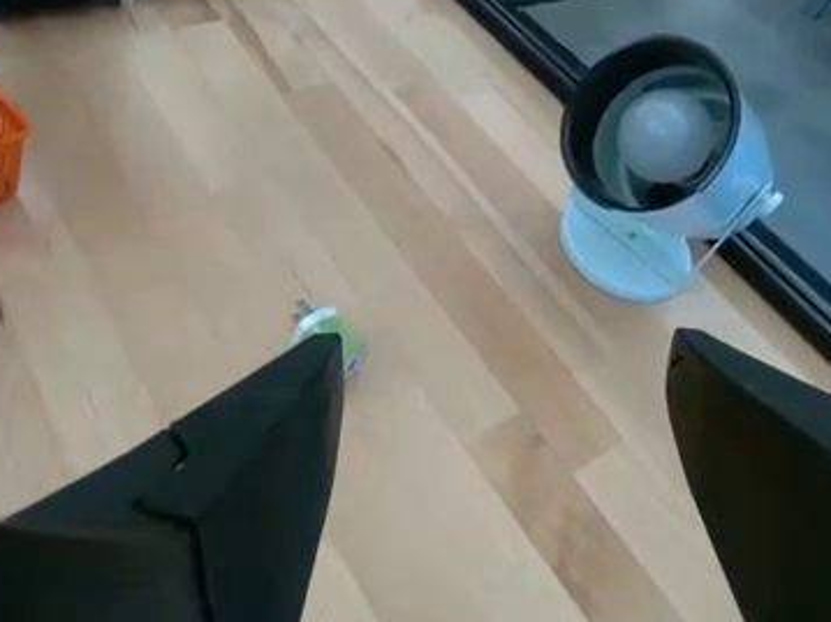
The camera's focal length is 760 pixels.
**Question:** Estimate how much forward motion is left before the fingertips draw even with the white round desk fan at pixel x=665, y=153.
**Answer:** 13.7 inches.

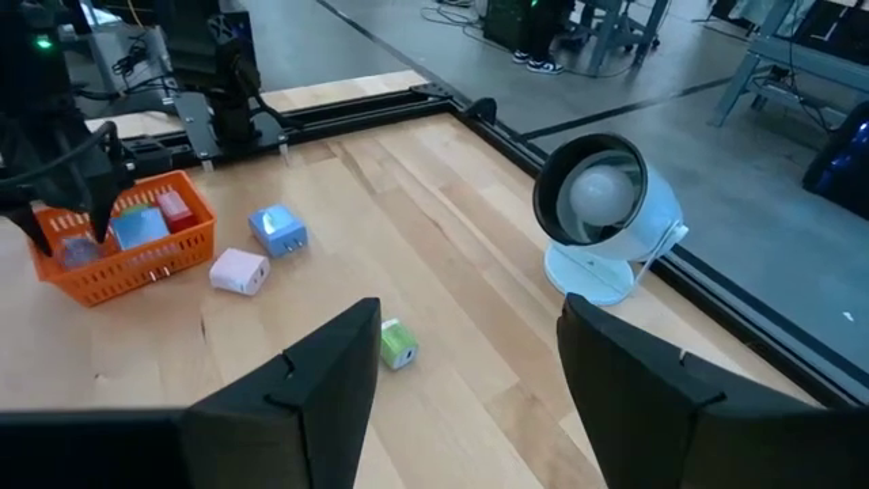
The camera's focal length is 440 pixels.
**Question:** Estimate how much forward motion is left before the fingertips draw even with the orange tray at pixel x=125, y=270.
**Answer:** 11.3 inches.

